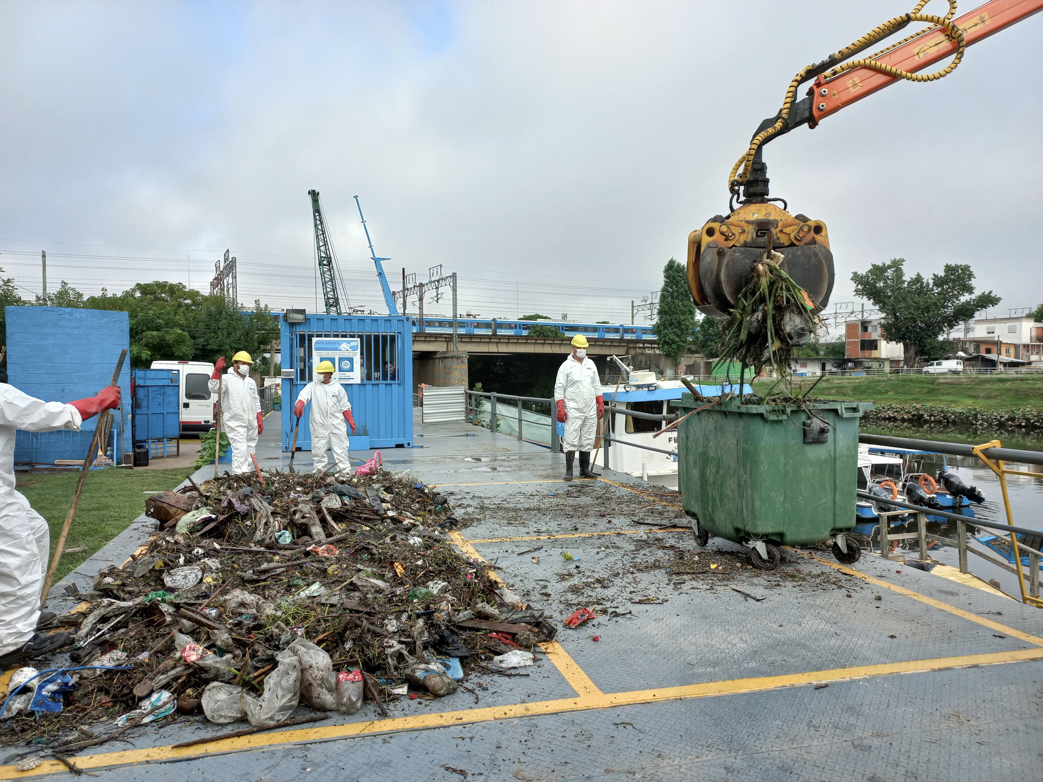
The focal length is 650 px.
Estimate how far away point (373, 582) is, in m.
3.947
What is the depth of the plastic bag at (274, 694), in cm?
281.8
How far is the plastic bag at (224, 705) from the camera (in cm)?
279.3
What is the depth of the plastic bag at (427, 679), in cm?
302.5
